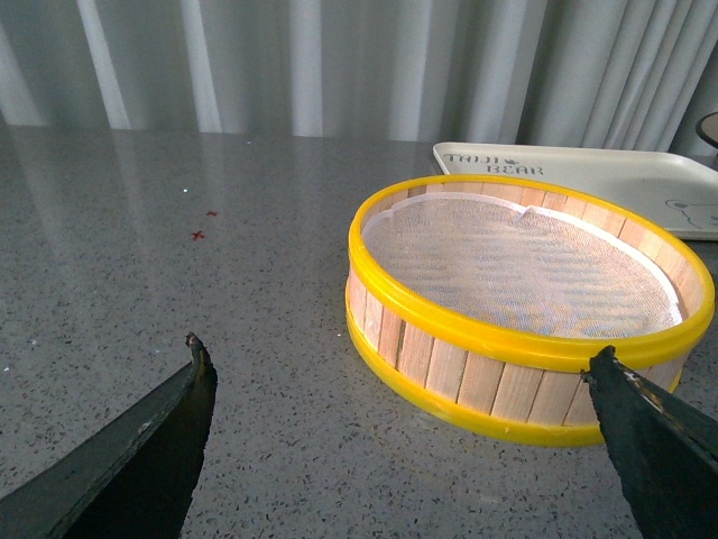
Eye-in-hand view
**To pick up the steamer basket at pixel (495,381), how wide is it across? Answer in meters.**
0.176

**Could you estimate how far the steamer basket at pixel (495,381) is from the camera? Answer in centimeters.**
21.4

